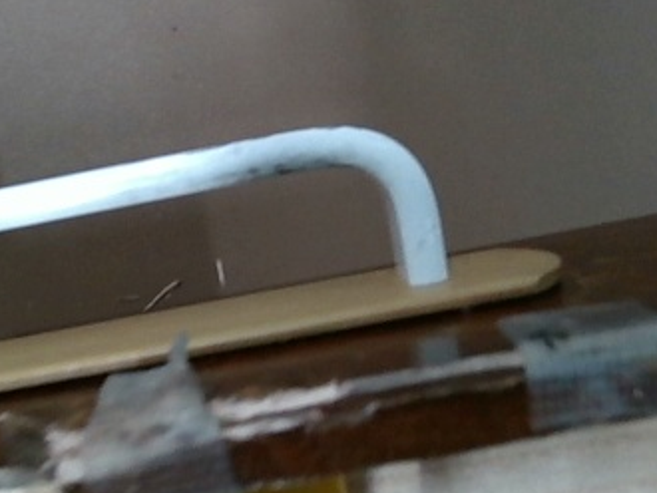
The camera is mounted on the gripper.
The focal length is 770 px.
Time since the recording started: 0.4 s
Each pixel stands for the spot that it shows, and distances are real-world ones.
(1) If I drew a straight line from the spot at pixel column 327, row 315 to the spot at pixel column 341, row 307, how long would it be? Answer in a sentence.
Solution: Measured point to point, the spot at pixel column 327, row 315 and the spot at pixel column 341, row 307 are 4 mm apart.
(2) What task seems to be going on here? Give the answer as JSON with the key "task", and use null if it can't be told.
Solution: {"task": null}
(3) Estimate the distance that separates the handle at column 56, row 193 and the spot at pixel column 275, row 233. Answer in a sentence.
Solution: From the handle at column 56, row 193 to the spot at pixel column 275, row 233 it is 149 mm.
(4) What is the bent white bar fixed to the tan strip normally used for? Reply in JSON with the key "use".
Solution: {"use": "gripping by hand to pull or move what it is attached to"}
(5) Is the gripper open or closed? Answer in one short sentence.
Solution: It isn't possible to tell from this photo whether the gripper is open or closed.
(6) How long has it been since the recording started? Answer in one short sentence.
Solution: It has been 0.4 s since the recording started.
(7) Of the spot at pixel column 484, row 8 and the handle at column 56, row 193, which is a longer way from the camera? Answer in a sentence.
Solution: Measured from the camera, the farther of the spot at pixel column 484, row 8 and the handle at column 56, row 193 is the spot at pixel column 484, row 8.
